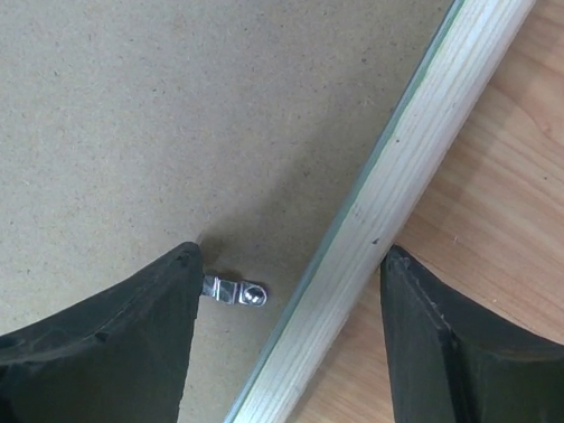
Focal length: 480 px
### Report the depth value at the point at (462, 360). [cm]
6.6 cm.

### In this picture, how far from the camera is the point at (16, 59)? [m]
0.145 m.

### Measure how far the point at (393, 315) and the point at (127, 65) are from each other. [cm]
10.2 cm.

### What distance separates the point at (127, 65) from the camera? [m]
0.141 m.

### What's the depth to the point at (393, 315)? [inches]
4.6 in.

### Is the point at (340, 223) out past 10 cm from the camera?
Yes.

